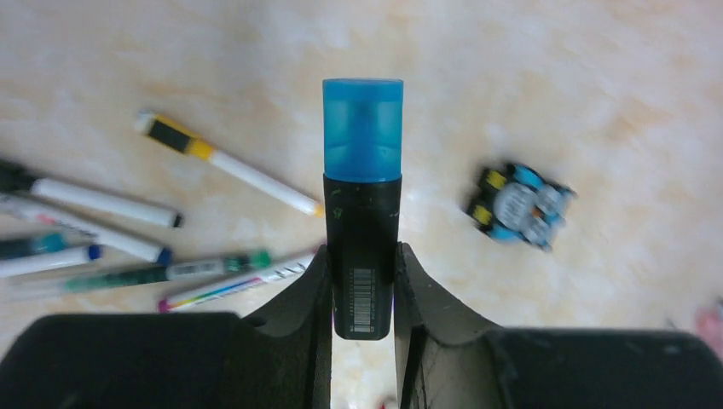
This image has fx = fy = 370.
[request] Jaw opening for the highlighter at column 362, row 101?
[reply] My estimate is 2.5 centimeters.
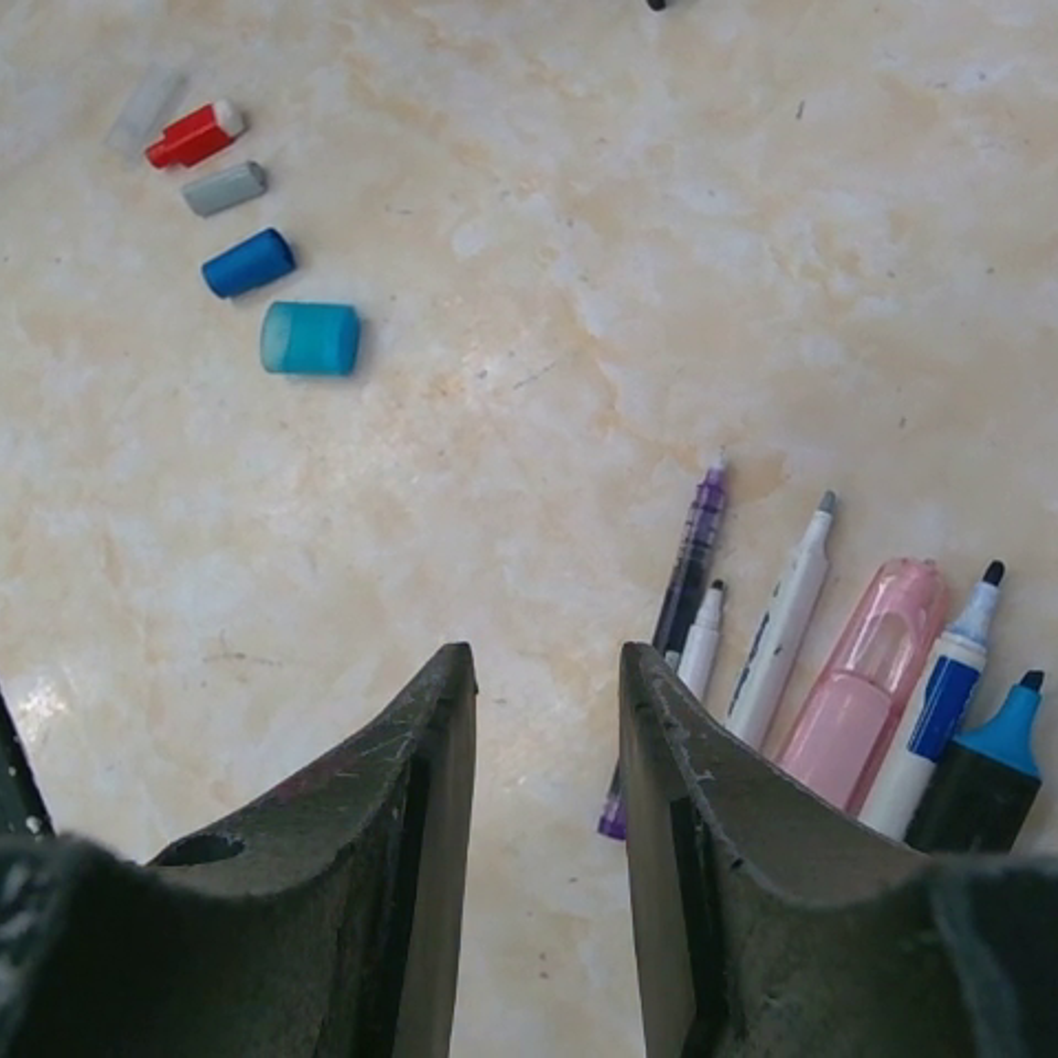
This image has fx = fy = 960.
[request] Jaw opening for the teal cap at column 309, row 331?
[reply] My estimate is 2.5 centimeters.
